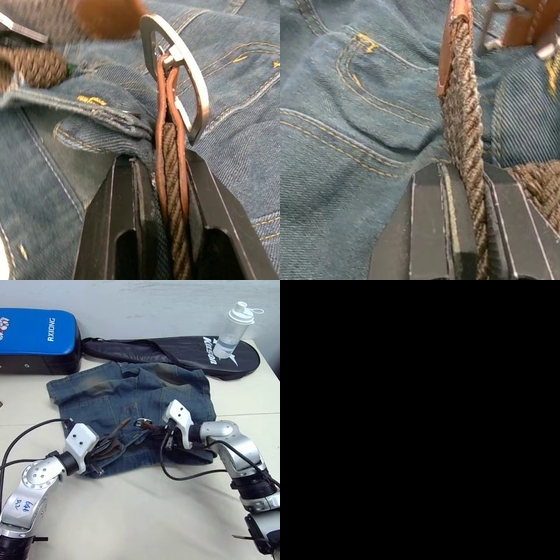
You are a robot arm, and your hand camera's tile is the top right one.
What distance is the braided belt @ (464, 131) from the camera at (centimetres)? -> About 7.9 centimetres.
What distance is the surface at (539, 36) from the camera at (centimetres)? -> About 11.4 centimetres.
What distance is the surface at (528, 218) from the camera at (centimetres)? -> About 6.5 centimetres.
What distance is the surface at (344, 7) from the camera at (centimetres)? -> About 23.5 centimetres.
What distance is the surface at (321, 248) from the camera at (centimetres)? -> About 12.7 centimetres.
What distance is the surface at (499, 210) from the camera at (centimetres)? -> About 6.6 centimetres.
